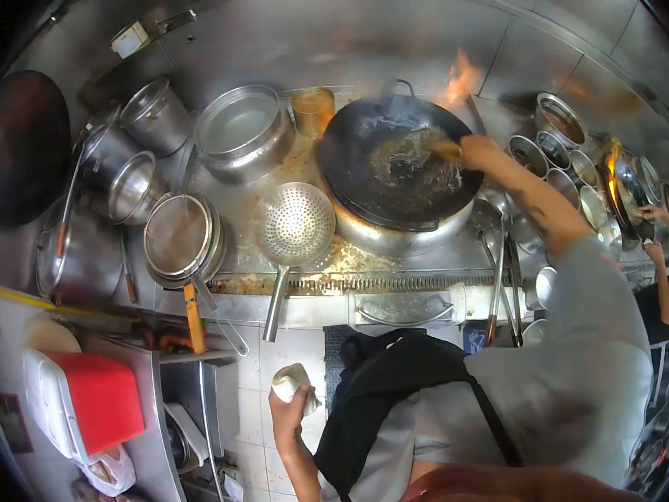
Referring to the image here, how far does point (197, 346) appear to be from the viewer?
0.523 metres

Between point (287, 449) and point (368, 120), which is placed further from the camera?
point (368, 120)

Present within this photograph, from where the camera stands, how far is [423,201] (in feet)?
2.130

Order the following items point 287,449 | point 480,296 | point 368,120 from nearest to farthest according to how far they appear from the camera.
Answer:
1. point 287,449
2. point 480,296
3. point 368,120

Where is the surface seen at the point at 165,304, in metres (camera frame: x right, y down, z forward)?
(-0.593, 0.184, 0.740)

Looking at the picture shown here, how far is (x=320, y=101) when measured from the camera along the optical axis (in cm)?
79.8

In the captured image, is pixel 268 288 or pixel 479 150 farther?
pixel 268 288

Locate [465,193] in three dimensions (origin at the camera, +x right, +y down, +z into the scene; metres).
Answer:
(0.338, -0.150, 0.591)

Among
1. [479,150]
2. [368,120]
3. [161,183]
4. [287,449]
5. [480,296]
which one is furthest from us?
[161,183]

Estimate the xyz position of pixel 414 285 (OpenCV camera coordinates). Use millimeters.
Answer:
(240, 104, 742)

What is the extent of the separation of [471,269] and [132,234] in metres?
1.234

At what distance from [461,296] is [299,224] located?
49.9 centimetres

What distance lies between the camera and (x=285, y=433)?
370 millimetres

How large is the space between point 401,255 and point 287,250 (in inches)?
13.49

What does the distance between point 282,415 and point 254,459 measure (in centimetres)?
130.6

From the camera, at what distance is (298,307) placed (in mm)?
685

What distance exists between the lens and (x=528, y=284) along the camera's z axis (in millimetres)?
643

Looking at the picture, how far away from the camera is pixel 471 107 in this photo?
872 mm

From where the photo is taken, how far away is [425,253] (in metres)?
0.770

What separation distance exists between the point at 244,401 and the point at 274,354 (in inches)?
14.53

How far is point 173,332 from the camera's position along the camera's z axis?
122.7 centimetres

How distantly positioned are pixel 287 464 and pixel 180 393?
1.014m
